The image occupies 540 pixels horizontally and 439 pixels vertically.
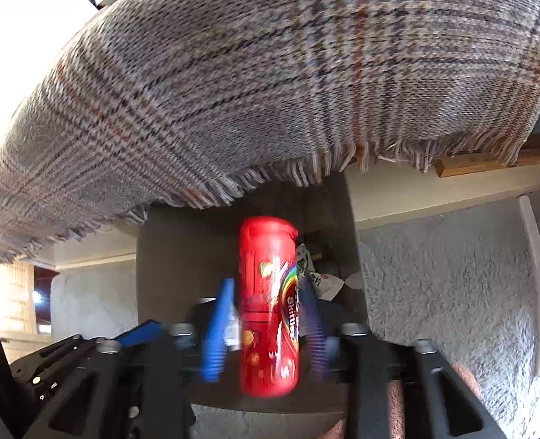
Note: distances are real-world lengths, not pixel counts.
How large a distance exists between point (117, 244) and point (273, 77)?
20.04 inches

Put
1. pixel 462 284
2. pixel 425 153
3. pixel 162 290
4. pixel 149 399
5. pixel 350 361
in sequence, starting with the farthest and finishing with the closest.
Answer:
pixel 462 284
pixel 162 290
pixel 425 153
pixel 350 361
pixel 149 399

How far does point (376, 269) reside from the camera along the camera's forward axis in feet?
1.13

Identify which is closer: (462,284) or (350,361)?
(350,361)

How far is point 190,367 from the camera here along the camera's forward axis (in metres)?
0.06

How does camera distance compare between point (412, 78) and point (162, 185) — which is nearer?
point (412, 78)

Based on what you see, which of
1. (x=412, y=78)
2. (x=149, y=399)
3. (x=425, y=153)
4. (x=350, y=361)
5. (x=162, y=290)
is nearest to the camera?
(x=149, y=399)

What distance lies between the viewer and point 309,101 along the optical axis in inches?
4.10

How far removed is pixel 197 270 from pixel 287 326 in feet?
0.31

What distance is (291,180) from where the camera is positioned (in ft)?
0.57

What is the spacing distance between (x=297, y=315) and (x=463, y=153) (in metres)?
0.36

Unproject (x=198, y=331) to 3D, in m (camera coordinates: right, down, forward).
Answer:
(-0.025, 0.040, 0.079)

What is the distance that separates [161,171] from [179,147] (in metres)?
0.03

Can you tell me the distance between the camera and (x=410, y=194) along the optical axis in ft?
1.07

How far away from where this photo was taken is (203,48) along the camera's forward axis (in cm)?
7.2

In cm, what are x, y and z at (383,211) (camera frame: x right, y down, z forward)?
(16.6, -1.3, 33.5)

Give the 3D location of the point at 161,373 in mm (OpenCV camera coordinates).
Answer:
(-31, 44, 56)

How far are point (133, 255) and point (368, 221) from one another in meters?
0.45

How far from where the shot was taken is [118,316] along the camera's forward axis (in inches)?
18.34

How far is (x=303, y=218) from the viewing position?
16.9cm

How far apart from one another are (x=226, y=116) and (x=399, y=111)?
0.296 ft

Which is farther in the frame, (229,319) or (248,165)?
(248,165)

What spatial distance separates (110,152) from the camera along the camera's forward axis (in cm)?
11.7
